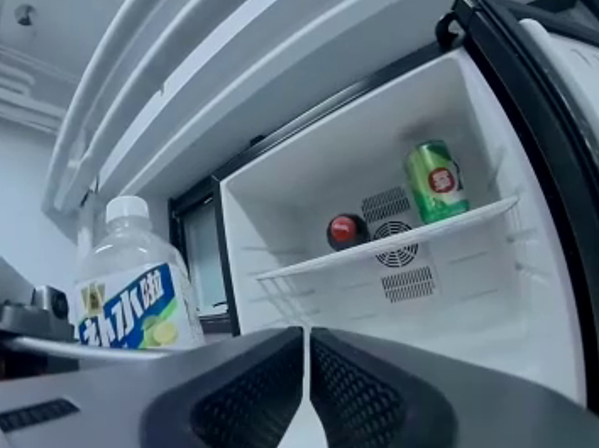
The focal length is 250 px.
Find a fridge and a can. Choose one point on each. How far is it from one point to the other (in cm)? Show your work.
Fridge: at (503, 291), depth ≈ 32.4 cm
Can: at (432, 171), depth ≈ 30.1 cm
Gap across the image ≈ 22.4 cm
Depth gap = 32.4 - 30.1 = 2.3 cm
Total distance = sqrt(gap across the image^2 + depth gap^2) = sqrt(22.4^2 + 2.3^2) = 22.5 cm
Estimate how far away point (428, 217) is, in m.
0.305
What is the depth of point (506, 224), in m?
0.288
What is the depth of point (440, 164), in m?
0.300
